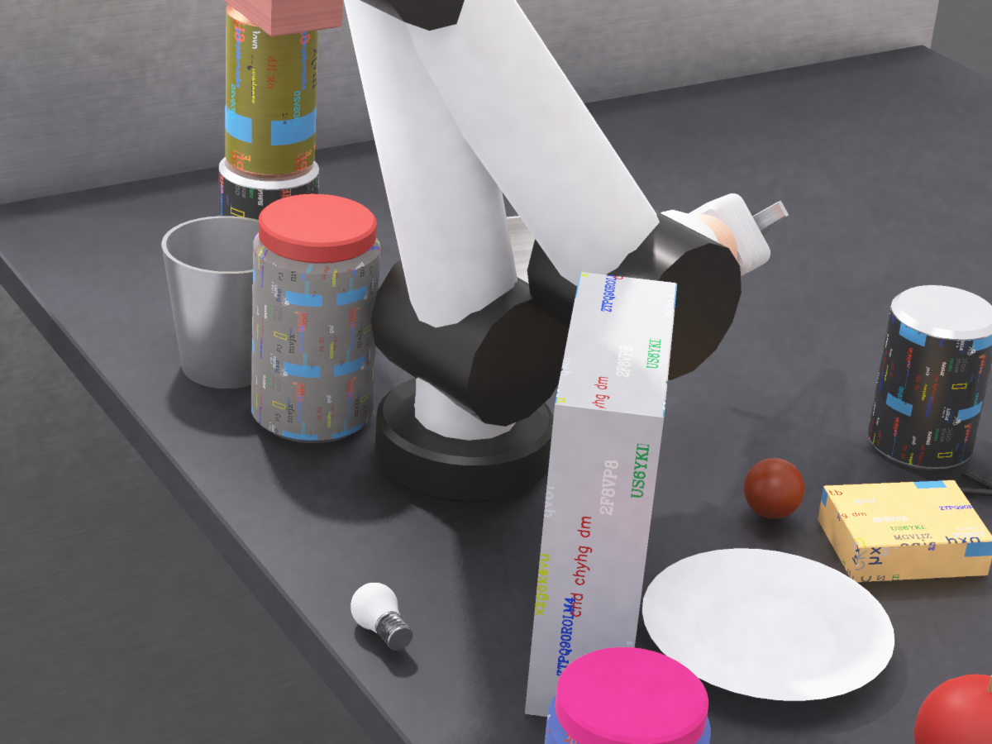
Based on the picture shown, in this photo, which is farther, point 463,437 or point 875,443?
point 875,443

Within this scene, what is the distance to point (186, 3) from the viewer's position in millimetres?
1700

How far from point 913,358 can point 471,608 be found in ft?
1.183

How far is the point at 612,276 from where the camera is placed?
1203 millimetres

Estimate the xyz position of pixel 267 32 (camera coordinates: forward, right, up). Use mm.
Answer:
(1426, -157, 233)

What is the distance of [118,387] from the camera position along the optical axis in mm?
1456

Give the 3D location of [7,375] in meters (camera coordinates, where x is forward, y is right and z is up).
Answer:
(1.774, -0.418, -0.003)

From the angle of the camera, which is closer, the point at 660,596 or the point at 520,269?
the point at 660,596

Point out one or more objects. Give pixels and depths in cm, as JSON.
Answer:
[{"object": "plate", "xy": [768, 624], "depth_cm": 125.8}, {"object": "cup", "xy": [212, 298], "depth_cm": 141.7}]

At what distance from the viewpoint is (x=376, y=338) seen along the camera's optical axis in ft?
4.495

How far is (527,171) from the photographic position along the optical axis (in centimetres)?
121.7

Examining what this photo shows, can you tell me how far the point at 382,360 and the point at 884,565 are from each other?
0.410 m

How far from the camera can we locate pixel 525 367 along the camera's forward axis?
133.3cm

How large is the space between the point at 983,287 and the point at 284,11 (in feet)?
2.068

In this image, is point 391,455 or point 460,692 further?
point 391,455

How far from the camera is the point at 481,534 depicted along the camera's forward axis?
1.328 m

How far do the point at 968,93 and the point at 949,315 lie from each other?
72.6 centimetres

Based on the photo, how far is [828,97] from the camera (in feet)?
6.656
